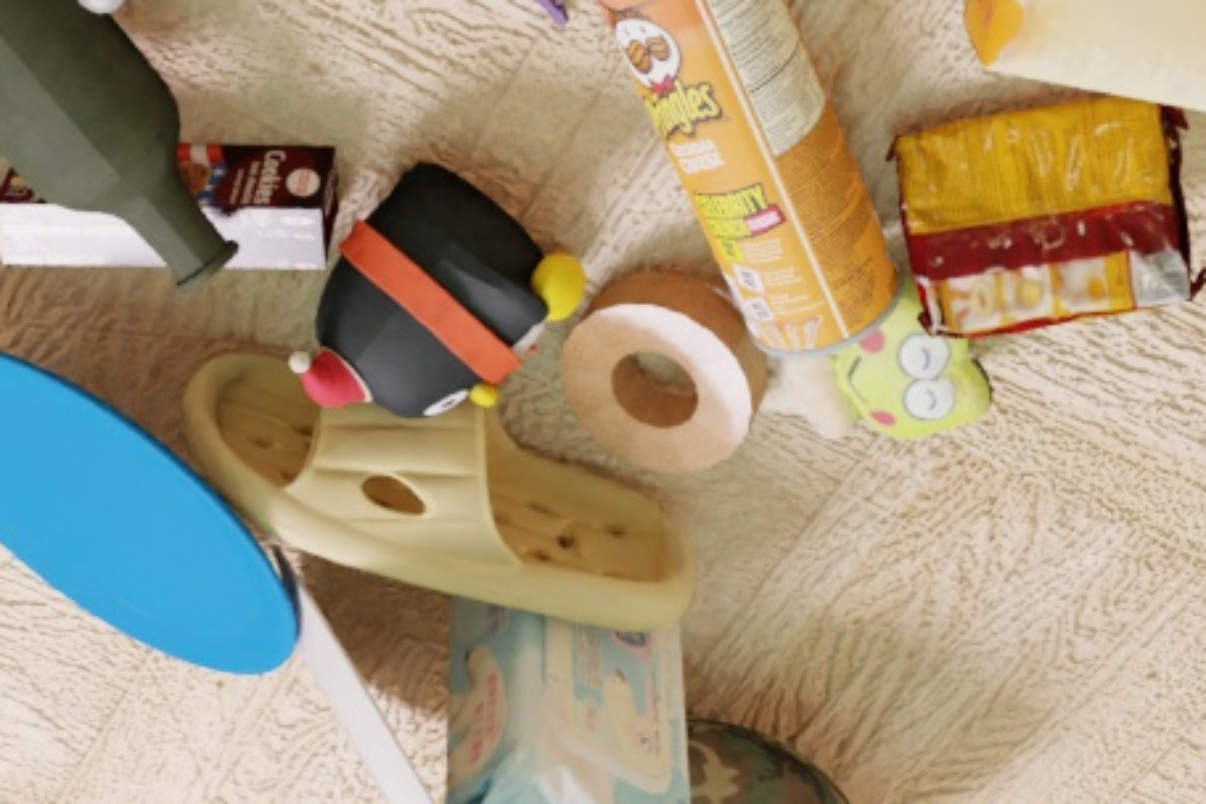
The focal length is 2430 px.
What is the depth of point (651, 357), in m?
1.115
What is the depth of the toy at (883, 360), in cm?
113.4
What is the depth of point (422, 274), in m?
1.024
